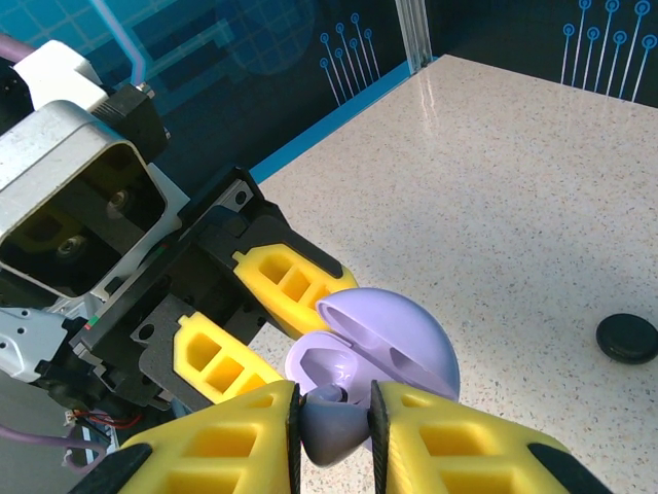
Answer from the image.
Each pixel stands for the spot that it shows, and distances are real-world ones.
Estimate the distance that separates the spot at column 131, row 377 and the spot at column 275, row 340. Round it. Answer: Around 0.37 metres, point to point.
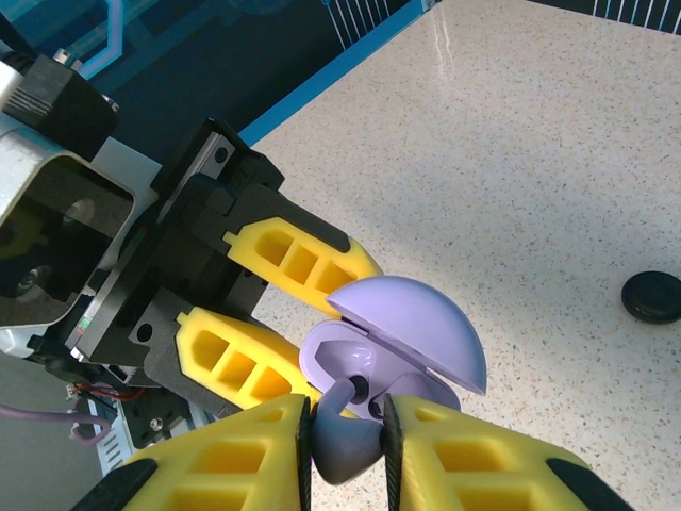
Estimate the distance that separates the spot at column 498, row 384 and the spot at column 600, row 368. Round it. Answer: Around 0.09 metres, point to point.
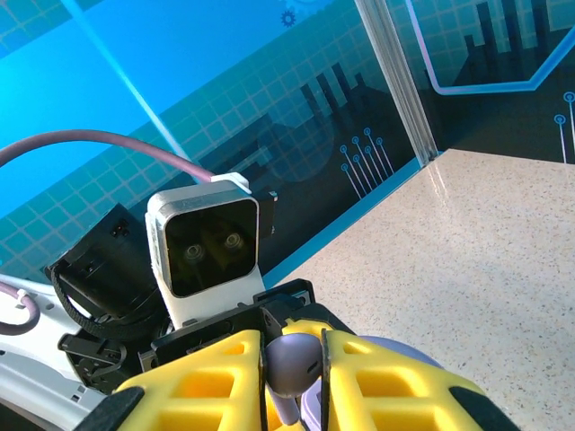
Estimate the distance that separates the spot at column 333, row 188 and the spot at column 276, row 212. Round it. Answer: Around 0.15 metres, point to point.
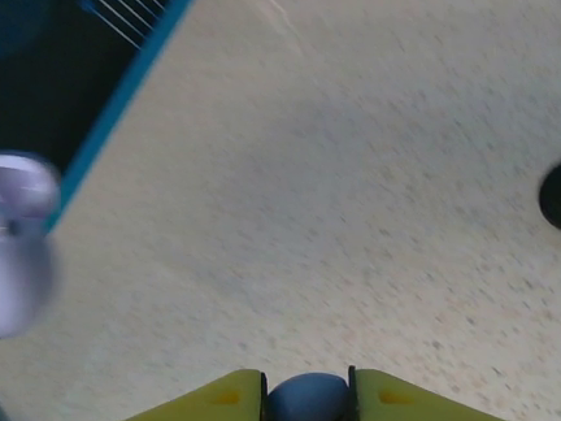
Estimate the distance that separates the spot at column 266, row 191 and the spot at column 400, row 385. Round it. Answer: Around 0.39 metres, point to point.
